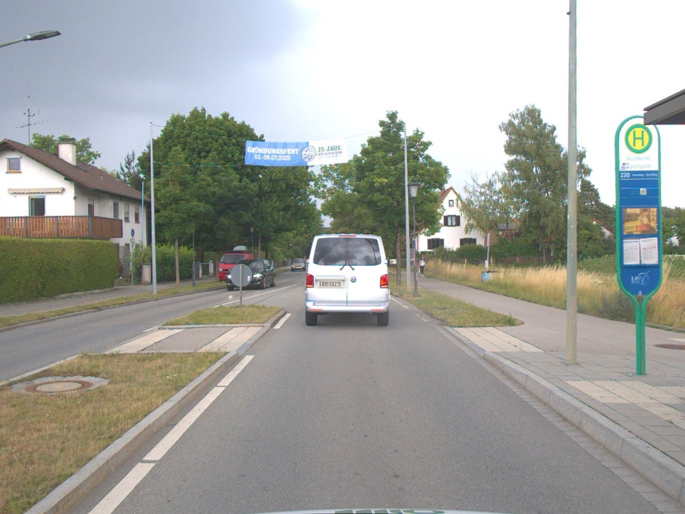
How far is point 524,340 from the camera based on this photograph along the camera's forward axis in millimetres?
12293

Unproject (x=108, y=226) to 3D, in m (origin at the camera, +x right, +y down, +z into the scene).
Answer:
(-14.99, -1.86, 44.57)

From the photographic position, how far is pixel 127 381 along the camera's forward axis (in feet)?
27.0

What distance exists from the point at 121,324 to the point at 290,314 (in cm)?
420

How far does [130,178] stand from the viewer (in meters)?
59.7

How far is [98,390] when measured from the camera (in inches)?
311

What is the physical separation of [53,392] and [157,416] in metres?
2.30

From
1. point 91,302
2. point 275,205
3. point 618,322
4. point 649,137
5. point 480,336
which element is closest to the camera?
point 649,137

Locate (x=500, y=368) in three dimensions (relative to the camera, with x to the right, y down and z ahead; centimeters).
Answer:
(220, 147, 959)

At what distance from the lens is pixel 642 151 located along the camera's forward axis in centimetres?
808

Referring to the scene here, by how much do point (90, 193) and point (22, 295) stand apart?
75.7 ft

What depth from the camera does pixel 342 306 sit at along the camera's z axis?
14.4 m

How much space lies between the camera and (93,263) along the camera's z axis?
29.6m

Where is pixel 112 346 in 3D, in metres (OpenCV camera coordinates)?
(-4.18, 1.55, 12.65)

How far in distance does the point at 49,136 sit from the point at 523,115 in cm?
4967

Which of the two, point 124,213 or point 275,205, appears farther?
point 275,205

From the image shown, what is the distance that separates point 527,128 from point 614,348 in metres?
68.8

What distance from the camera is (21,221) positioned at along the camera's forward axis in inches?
1645

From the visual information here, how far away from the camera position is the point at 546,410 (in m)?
6.93

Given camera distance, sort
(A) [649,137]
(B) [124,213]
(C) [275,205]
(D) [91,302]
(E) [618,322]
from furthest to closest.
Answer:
(C) [275,205]
(B) [124,213]
(D) [91,302]
(E) [618,322]
(A) [649,137]

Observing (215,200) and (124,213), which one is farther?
(124,213)

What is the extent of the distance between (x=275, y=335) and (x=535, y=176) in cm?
6696

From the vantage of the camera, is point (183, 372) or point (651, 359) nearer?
point (183, 372)
